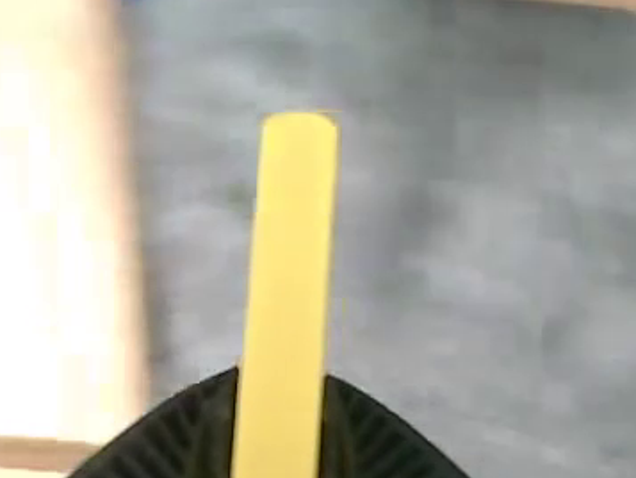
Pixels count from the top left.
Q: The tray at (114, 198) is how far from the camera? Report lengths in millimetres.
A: I'd say 158 mm.
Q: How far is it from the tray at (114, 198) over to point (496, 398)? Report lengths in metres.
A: Approximately 0.097 m.
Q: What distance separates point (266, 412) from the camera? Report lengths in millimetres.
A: The depth is 105 mm.
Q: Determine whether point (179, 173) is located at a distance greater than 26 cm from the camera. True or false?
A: false
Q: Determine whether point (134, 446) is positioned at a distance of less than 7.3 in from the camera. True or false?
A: true
